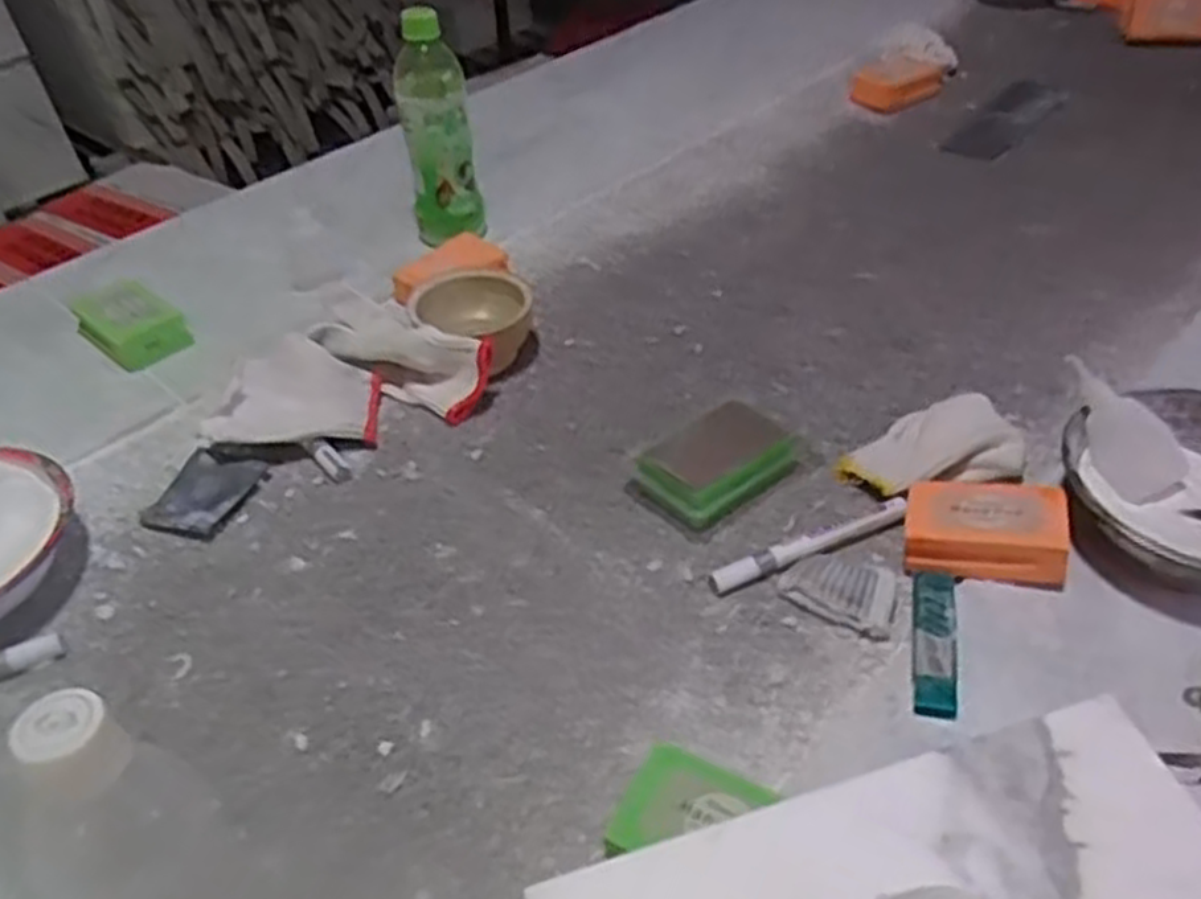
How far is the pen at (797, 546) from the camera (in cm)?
64.7
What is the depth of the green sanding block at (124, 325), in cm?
85.6
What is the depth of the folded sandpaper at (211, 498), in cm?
71.2
